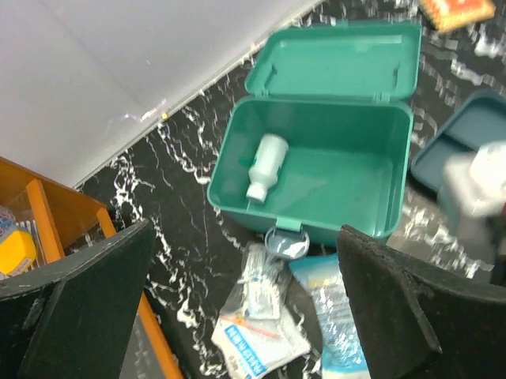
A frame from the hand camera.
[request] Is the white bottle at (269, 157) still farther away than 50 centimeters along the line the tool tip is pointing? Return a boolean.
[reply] False
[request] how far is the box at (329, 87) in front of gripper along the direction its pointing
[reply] 11.9 inches.
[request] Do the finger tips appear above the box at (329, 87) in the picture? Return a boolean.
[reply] False.
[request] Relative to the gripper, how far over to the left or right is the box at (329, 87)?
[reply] Right 4.4 inches.
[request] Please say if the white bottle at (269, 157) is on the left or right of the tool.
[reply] Right.
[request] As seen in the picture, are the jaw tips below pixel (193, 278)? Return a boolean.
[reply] False.
